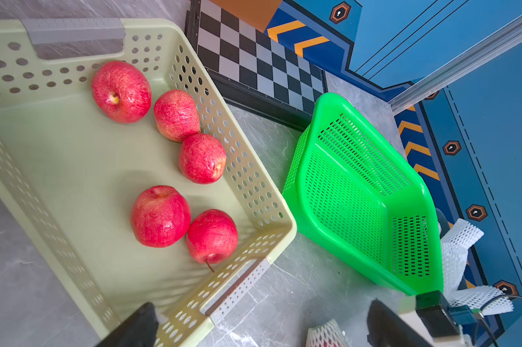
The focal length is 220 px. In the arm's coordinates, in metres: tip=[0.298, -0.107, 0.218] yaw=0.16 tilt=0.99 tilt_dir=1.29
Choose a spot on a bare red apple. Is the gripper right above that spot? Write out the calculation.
Bare red apple: pixel (161, 210)
Where the gripper would land: (170, 295)
Offset right in the image ≈ -0.031 m
Offset up in the image ≈ 0.076 m
Image right, in the arm's axes = (cos(yaw), sin(yaw)) = (cos(0.16), sin(0.16)) = (0.987, 0.159)
Image up, in the arm's axes = (-sin(yaw), cos(yaw)) = (-0.159, 0.987)
Move = offset right × image right + offset up × image up = -0.031 × (0.987, 0.159) + 0.076 × (-0.159, 0.987) = (-0.043, 0.070) m
Goal = tip + move = (0.298, -0.107) + (-0.043, 0.070) = (0.255, -0.037) m
Length of the move = √((-0.043)² + 0.070²) = 0.082 m
Lined up (within 0.02 m)? 0.082 ≥ 0.02, so no
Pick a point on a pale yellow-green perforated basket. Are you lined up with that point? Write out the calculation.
Pale yellow-green perforated basket: pixel (68, 166)
Where the gripper would land: (170, 295)
Offset right in the image ≈ -0.124 m
Offset up in the image ≈ 0.123 m
Image right, in the arm's axes = (cos(yaw), sin(yaw)) = (cos(0.16), sin(0.16)) = (0.987, 0.159)
Image up, in the arm's axes = (-sin(yaw), cos(yaw)) = (-0.159, 0.987)
Move = offset right × image right + offset up × image up = -0.124 × (0.987, 0.159) + 0.123 × (-0.159, 0.987) = (-0.142, 0.102) m
Goal = tip + move = (0.298, -0.107) + (-0.142, 0.102) = (0.156, -0.005) m
Length of the move = √((-0.142)² + 0.102²) = 0.175 m
Lined up (within 0.02 m)? 0.175 ≥ 0.02, so no
